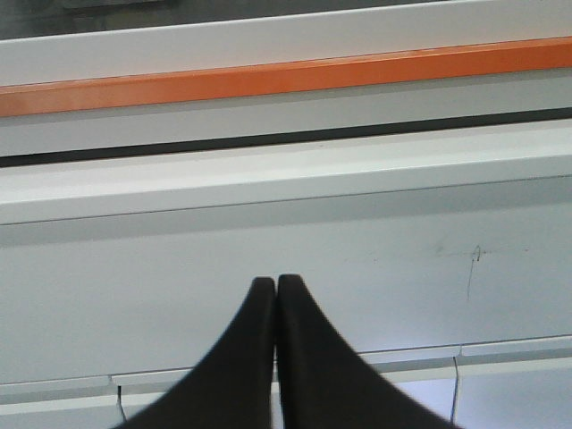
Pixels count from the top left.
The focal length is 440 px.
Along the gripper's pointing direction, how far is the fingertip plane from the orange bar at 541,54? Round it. 27 centimetres
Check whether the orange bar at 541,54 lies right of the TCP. yes
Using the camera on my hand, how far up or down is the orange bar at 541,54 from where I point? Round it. up by 5 centimetres
